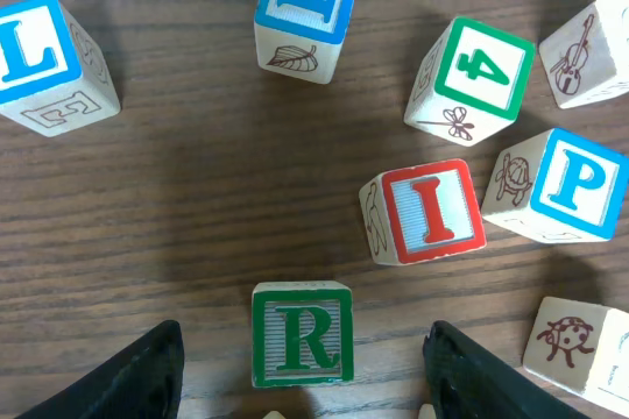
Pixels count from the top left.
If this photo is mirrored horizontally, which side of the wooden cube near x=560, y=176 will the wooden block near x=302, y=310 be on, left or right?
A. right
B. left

A. right

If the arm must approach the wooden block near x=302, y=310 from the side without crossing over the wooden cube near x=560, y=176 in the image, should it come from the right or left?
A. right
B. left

B. left

